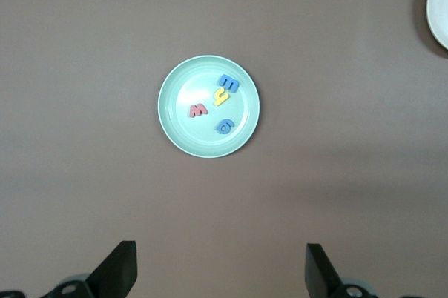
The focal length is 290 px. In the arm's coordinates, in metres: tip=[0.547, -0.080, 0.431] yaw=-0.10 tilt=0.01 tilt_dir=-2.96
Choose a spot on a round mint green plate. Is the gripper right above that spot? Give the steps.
Round mint green plate: pixel (190, 116)
Where the gripper would land: (237, 159)
Error right in the image ≈ -0.095 m
Error up in the image ≈ 0.092 m
Image right, in the arm's axes = (cos(yaw), sin(yaw)) = (cos(-0.10), sin(-0.10)) = (0.995, -0.100)
Image up, in the arm's axes = (-sin(yaw), cos(yaw)) = (0.100, 0.995)
Move = error right × image right + error up × image up = -0.095 × (0.995, -0.100) + 0.092 × (0.100, 0.995) = (-0.085, 0.101) m
Target = tip + move = (0.547, -0.080) + (-0.085, 0.101) = (0.462, 0.021) m
Distance to move = √((-0.085)² + 0.101²) = 0.132 m
Lined up (within 0.02 m)? 0.132 ≥ 0.02, so no
